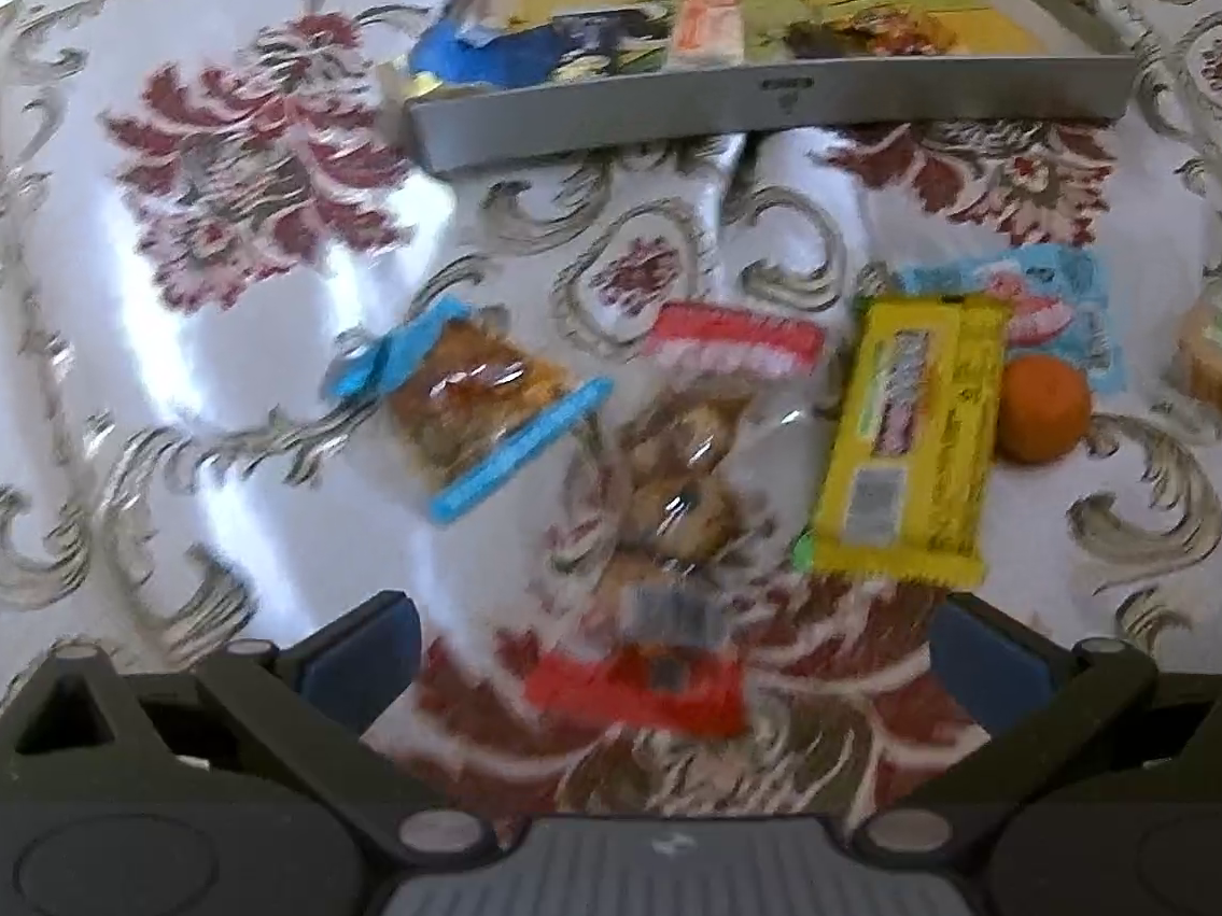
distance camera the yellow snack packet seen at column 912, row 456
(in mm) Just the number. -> 235
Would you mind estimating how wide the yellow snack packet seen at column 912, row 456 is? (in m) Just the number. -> 0.049
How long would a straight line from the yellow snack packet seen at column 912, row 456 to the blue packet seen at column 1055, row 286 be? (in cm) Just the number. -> 11.0
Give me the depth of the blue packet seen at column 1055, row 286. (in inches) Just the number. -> 11.2
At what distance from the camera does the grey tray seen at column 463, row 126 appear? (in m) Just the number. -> 0.333
